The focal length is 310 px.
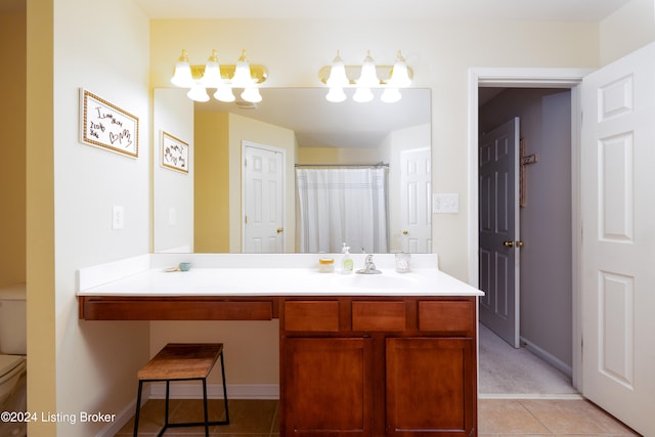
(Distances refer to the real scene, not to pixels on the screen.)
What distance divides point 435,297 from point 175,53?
6.95 feet

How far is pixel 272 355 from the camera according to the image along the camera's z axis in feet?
6.67

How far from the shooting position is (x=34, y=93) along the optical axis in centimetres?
130

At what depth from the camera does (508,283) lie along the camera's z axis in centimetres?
282

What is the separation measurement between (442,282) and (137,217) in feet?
5.83

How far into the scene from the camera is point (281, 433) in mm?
1403

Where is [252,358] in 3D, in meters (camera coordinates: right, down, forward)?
(-0.49, 0.91, 2.03)

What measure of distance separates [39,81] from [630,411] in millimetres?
3262

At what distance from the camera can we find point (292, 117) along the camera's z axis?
80.1 inches

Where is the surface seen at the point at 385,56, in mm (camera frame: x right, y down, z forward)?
(368, -1030, 1999)

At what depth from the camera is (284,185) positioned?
204 centimetres

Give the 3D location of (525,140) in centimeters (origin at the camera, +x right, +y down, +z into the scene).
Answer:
(174, -69, 276)

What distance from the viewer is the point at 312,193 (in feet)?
6.70

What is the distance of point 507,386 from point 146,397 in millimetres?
2375

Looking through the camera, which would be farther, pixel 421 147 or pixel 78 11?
pixel 421 147

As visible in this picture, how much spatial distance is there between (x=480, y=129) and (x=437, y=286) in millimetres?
2828

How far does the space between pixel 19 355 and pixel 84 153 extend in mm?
1093

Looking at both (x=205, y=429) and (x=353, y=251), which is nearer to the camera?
(x=205, y=429)

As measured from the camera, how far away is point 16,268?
187 cm

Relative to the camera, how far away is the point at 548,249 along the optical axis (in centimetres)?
251

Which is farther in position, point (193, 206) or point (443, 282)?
point (193, 206)
